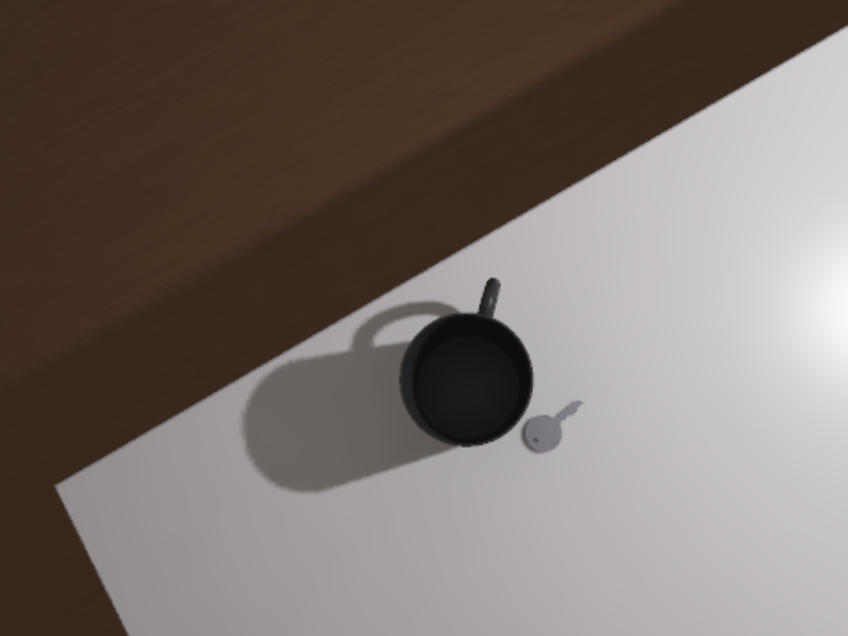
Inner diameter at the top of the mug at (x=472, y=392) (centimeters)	8.2
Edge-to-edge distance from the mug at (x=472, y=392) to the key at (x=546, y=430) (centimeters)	1.2
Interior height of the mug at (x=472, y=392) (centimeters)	10.2
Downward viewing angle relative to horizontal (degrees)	82
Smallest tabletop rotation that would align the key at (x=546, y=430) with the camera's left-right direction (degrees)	58
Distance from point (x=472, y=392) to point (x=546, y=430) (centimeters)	6.1
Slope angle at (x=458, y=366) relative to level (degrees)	0
